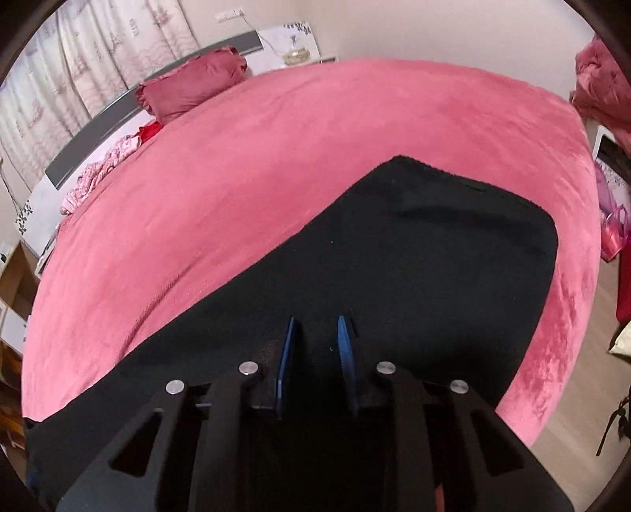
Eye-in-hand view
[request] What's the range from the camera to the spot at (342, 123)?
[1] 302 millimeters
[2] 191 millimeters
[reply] 1
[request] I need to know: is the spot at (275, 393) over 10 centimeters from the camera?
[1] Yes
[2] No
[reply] 2
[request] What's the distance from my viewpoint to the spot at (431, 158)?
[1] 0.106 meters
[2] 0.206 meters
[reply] 2
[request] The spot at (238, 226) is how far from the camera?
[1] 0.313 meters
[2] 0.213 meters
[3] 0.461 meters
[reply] 2
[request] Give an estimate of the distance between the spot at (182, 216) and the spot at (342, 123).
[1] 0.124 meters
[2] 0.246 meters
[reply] 2
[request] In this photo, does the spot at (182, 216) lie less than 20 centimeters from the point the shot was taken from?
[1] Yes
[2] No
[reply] 2
